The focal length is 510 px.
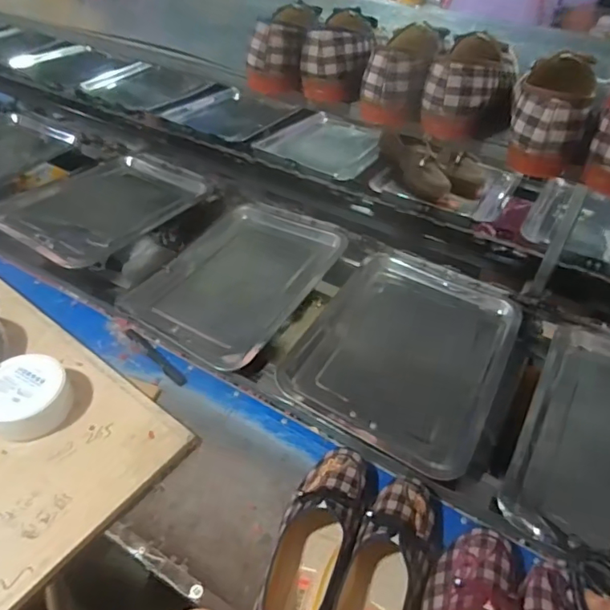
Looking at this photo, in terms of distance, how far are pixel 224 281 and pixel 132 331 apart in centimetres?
18.0

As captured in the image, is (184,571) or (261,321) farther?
(261,321)

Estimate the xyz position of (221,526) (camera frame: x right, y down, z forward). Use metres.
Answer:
(-0.099, 0.264, 0.606)

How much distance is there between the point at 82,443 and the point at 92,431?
0.019m

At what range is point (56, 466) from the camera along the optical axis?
24.80 inches

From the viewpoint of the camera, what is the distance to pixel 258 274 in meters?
0.913

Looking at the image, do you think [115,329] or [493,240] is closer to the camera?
[115,329]

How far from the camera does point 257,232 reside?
0.974m

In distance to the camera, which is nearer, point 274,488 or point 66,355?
point 274,488

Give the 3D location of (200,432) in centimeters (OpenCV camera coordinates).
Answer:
(-14.3, 17.4, 69.4)

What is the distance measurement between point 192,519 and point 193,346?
0.869 ft

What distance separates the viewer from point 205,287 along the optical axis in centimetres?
89.0

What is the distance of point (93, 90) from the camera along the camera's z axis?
1456 mm

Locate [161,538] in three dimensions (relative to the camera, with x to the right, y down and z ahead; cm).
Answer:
(-16.6, 27.1, 58.9)

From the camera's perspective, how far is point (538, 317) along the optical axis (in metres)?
0.858

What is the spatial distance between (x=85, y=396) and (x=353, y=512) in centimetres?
39.4

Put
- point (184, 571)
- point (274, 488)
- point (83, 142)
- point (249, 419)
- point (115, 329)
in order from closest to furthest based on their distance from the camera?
point (184, 571), point (274, 488), point (249, 419), point (115, 329), point (83, 142)

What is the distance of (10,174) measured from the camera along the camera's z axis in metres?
1.149

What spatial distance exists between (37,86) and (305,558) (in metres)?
1.478

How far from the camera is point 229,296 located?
87.8 cm

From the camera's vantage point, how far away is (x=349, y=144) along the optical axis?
131.2 cm

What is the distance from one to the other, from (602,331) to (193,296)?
0.656m

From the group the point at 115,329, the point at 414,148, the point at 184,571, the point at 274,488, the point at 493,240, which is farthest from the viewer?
the point at 414,148
